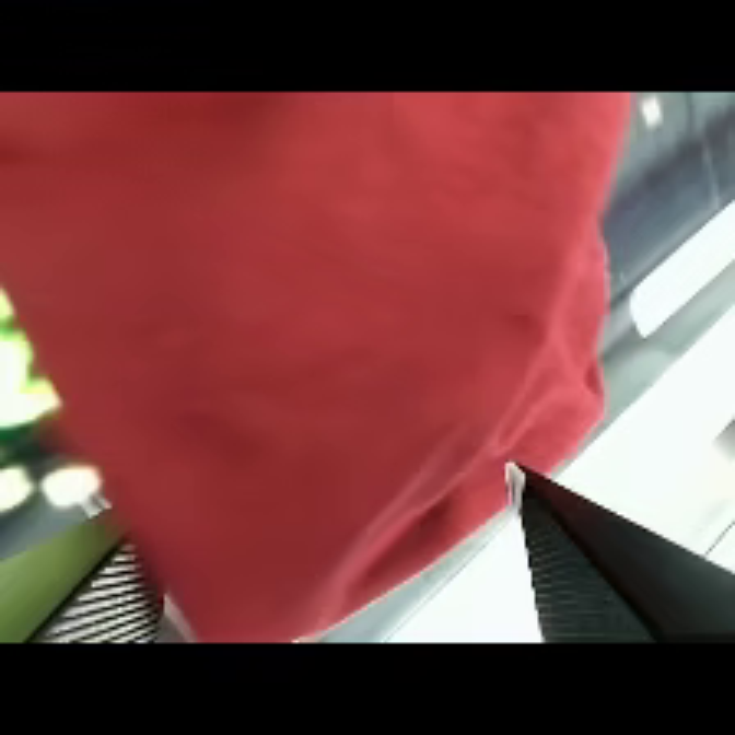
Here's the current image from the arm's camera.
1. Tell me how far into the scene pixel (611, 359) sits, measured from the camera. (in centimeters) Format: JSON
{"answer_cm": 30.8}
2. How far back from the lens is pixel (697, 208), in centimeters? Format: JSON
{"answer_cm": 32.1}
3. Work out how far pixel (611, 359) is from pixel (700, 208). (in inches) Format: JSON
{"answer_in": 3.0}
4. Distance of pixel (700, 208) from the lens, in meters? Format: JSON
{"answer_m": 0.322}
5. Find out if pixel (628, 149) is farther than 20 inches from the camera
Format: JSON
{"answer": false}
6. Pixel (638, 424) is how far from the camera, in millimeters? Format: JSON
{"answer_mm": 320}
